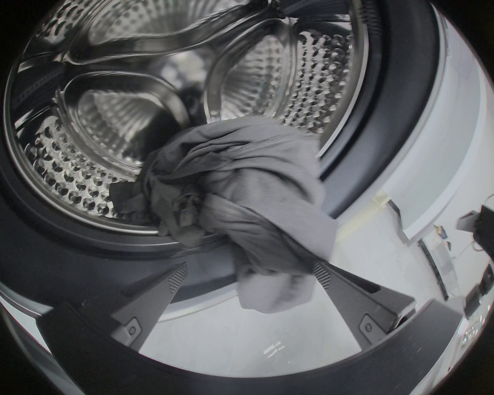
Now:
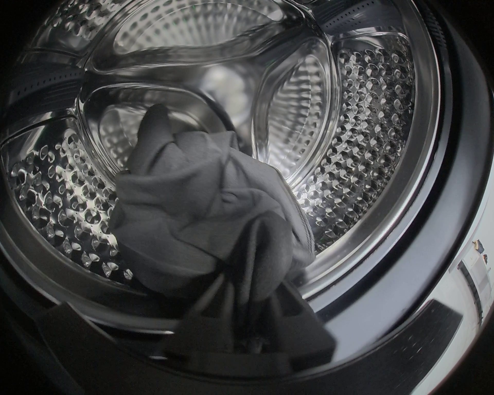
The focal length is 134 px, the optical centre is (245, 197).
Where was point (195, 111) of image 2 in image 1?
[157, 90]
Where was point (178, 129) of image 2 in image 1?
[143, 106]
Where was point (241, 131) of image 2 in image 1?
[195, 105]
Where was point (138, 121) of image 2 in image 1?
[108, 99]
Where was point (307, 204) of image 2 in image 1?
hidden
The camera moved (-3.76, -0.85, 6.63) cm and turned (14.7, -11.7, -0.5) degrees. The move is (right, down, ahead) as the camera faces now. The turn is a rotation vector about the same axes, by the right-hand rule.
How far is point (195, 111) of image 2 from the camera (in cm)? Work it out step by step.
In image 1: (157, 90)
Lens distortion: too large to triangulate
Depth by eye ≈ 16.5 cm
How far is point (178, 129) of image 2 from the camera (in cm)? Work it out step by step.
In image 1: (143, 106)
Lens distortion: too large to triangulate
Depth by eye ≈ 17.4 cm
